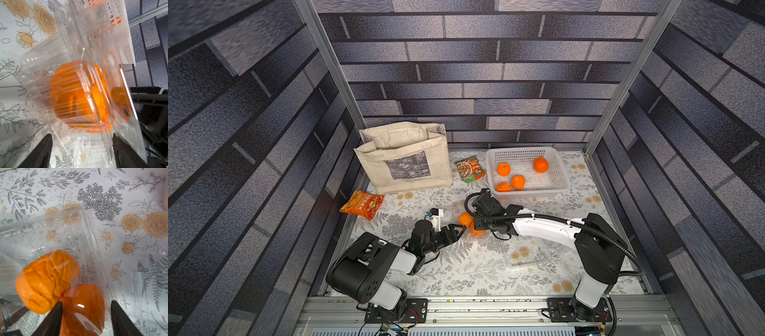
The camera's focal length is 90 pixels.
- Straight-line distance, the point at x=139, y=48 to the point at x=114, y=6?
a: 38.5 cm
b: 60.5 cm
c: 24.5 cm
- b
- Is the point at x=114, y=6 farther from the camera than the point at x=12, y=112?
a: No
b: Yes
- b
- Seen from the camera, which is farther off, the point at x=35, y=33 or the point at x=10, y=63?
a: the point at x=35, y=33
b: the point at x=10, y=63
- a
